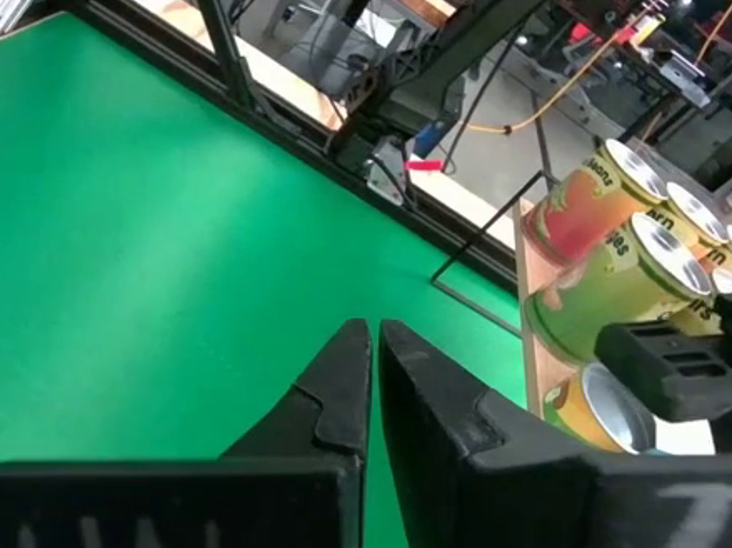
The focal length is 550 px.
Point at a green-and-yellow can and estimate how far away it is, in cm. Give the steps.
Location: (682, 215)
Edges: (666, 200), (717, 247)
Apparent size = sqrt((717 - 666)^2 + (247 - 200)^2) = 69 px
Physical size: about 5.5 cm
Distance from the camera = focal length * physical size / apparent size = 550 * 5.5 / 69 = 43.8 cm
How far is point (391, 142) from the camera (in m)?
0.702
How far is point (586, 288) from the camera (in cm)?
35.9
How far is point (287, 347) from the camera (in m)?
0.464
